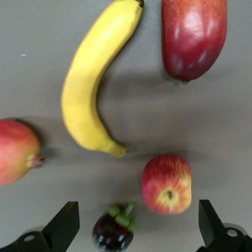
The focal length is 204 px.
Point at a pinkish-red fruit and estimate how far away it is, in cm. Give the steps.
Position in the image: (7, 151)
Edges: (13, 119), (13, 182)
Size in the image = 182 - 119 = 63 px
Physical size: about 7.6 cm
Depth = focal length * physical size / size in the image = 204 * 7.6 / 63 = 24.6 cm
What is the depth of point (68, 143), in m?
0.285
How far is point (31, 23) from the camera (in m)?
0.226
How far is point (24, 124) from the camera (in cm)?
27.3
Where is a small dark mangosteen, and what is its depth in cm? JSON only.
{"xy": [113, 231], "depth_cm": 29.2}
